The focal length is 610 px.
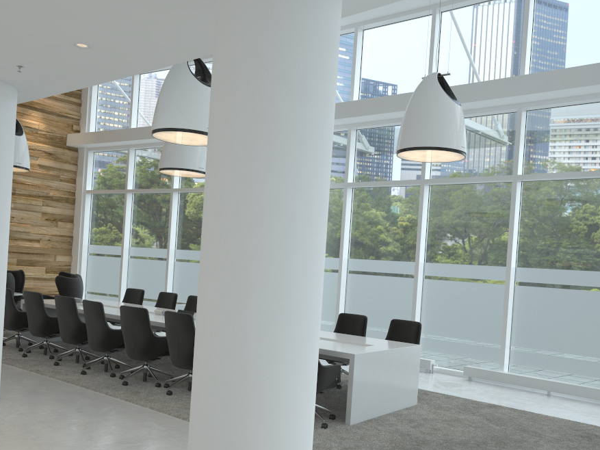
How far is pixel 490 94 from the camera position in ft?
30.5

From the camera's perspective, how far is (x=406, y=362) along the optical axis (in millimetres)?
6936

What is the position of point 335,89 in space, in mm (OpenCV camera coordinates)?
(184, -699, 3205)

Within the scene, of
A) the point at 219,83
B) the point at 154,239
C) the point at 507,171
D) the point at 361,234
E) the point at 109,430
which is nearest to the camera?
the point at 219,83

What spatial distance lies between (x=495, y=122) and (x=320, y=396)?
531 cm

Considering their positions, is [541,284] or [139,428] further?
[541,284]

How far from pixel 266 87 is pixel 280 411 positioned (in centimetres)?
155

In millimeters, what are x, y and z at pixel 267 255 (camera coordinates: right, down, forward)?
(-156, 146, 2888)

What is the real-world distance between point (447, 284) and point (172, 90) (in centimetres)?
540

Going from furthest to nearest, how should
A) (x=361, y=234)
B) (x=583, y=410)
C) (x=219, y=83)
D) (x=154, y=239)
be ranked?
1. (x=154, y=239)
2. (x=361, y=234)
3. (x=583, y=410)
4. (x=219, y=83)

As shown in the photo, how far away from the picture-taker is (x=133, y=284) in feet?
48.8

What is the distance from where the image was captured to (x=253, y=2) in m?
2.99

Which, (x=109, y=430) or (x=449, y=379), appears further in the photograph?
(x=449, y=379)

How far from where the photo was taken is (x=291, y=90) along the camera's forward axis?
2955mm

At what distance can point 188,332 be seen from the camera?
22.5 ft

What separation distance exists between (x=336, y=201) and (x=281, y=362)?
8.85 metres

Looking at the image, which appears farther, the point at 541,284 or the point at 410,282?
the point at 410,282

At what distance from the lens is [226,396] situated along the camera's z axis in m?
2.86

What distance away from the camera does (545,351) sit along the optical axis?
8846 mm

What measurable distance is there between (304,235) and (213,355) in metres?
0.73

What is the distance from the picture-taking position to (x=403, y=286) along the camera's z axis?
10.5m

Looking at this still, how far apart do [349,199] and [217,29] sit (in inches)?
328

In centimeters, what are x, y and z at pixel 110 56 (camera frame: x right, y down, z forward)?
(-145, -129, 479)
